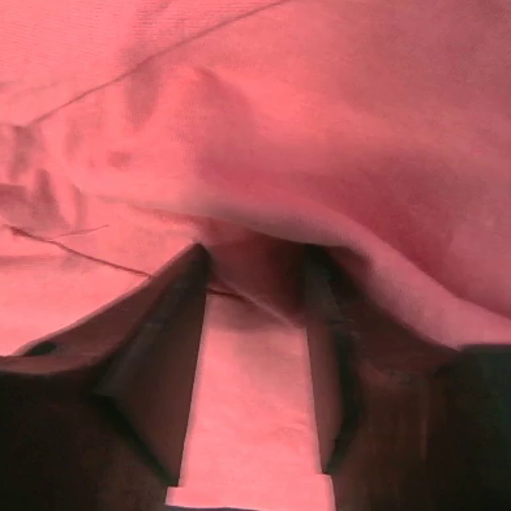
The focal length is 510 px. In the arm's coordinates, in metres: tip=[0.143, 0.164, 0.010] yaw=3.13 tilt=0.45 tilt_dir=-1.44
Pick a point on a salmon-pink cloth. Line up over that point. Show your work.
Salmon-pink cloth: pixel (420, 80)
Where the gripper would land: (254, 259)
Gap right in the image ≈ 0.040 m
Gap up in the image ≈ 0.053 m
Image right, in the arm's axes = (cos(yaw), sin(yaw)) = (cos(3.13), sin(3.13)) = (-1.000, 0.012)
Image up, in the arm's axes = (-sin(yaw), cos(yaw)) = (-0.012, -1.000)
Move = gap right × image right + gap up × image up = 0.040 × (-1.000, 0.012) + 0.053 × (-0.012, -1.000) = (-0.041, -0.053) m
New position = tip + move = (0.143, 0.164) + (-0.041, -0.053) = (0.102, 0.111) m
Distance to move = √((-0.041)² + (-0.053)²) = 0.067 m
Lined up to begin with (within 0.02 m)? 0.067 ≥ 0.02, so no
